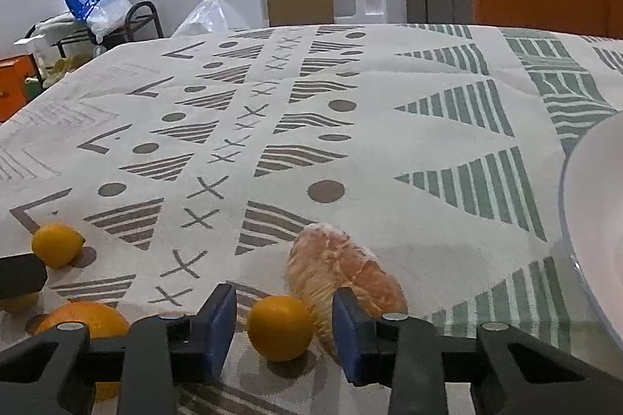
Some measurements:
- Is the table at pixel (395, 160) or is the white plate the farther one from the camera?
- The table.
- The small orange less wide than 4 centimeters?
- Yes.
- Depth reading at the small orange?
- 16.1 centimeters.
